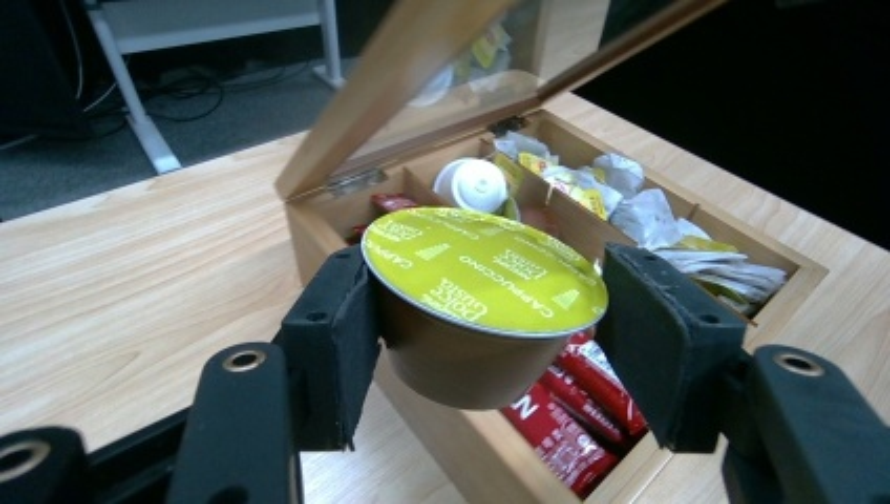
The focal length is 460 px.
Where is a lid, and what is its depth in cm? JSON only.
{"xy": [471, 265], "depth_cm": 8.8}
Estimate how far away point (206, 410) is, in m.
0.054
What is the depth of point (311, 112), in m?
1.764
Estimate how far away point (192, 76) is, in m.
1.883
